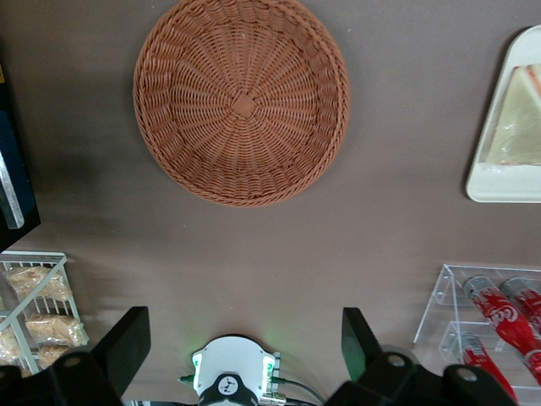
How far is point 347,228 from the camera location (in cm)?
59.9

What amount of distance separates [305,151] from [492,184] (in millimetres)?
328

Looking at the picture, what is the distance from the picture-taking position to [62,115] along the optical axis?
1.663 ft

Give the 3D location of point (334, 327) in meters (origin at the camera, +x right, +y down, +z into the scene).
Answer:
(0.135, 0.263, 0.716)

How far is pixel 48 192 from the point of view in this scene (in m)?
0.568

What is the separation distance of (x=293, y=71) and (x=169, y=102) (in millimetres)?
188

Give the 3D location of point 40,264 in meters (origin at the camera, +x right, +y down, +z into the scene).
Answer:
(-0.440, 0.108, 0.618)

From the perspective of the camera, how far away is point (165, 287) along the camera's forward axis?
665mm

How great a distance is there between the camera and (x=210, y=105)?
1.593 ft

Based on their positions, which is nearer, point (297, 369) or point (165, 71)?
point (165, 71)

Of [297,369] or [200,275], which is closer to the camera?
[200,275]

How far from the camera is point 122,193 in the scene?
0.569 metres

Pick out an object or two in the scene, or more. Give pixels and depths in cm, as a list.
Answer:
- sandwich [516,127]: 49.6 cm
- basket [243,101]: 48.2 cm

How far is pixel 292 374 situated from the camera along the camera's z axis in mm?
789

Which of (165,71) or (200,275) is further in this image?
(200,275)

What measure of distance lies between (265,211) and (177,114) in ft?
0.712

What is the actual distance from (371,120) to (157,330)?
61.4cm

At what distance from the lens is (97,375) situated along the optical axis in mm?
97
